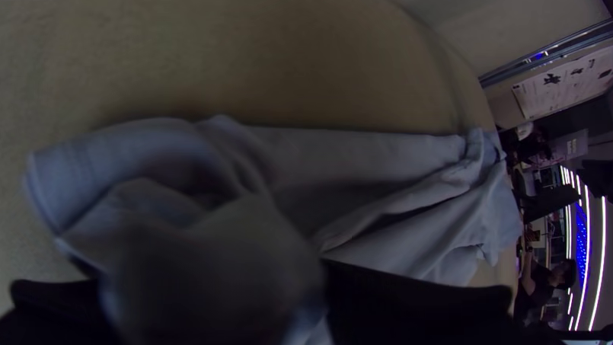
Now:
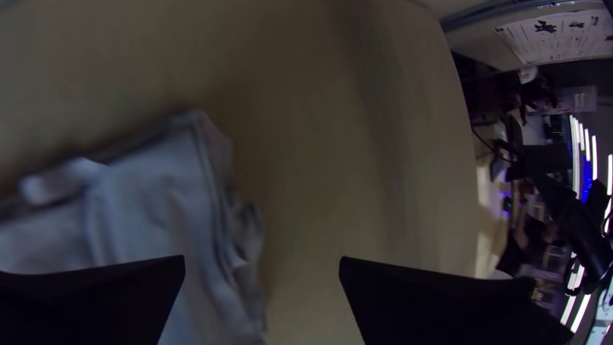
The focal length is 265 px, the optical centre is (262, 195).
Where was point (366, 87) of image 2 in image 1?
[464, 125]
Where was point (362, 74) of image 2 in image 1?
[461, 113]
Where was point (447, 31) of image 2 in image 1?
[482, 86]
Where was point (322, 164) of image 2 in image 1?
hidden
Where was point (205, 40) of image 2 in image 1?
[385, 50]
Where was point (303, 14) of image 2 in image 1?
[425, 55]
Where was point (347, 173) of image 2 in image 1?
hidden
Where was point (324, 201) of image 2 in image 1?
hidden
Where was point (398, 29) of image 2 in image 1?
[465, 82]
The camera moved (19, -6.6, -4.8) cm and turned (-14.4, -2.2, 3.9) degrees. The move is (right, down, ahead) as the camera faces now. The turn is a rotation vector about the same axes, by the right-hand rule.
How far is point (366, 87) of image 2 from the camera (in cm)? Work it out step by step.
Same point in image 1: (464, 125)
Lens distortion: too large to triangulate
Depth by eye ≈ 32.0 cm
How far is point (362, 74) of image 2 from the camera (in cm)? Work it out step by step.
Same point in image 1: (461, 113)
Lens distortion: too large to triangulate
Depth by eye ≈ 31.6 cm
